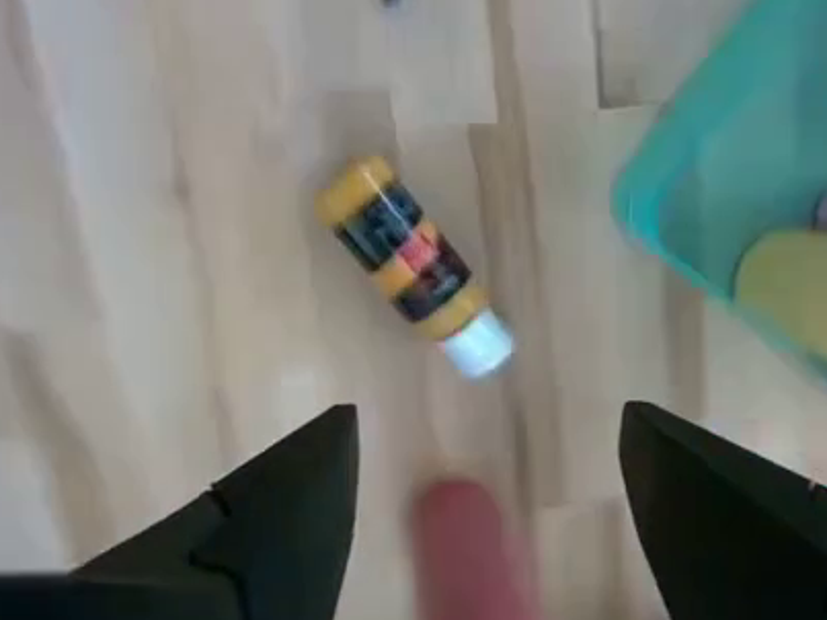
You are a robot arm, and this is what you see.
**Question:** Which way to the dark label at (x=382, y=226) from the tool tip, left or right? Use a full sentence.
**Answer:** Relative to the gripper, the dark label at (x=382, y=226) is on the left.

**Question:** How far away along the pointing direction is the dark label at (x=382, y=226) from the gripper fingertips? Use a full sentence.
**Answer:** Ignoring sideways offset, the dark label at (x=382, y=226) is ahead of the fingertips along the tool axis by 6.1 inches.

